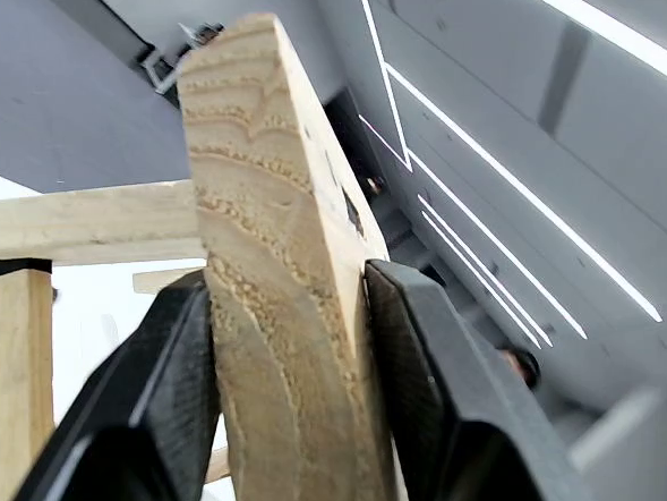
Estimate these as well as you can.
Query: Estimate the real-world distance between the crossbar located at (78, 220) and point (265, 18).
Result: 96 mm
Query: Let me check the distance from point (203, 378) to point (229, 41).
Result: 86 mm
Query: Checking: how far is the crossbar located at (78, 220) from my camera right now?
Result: 124 mm
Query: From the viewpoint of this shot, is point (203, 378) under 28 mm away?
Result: no
